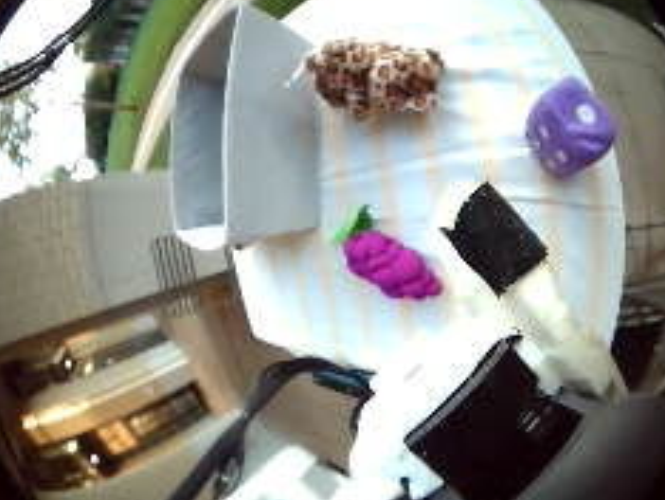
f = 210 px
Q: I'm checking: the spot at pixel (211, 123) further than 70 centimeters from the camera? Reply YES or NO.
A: NO
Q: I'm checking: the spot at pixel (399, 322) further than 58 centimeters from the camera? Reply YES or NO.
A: NO
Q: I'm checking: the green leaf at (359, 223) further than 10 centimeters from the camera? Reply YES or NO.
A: YES
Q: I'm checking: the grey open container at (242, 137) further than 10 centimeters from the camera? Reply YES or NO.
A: YES
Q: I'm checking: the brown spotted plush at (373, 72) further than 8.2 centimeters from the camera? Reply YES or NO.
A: YES
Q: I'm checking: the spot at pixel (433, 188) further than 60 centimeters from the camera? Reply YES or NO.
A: NO
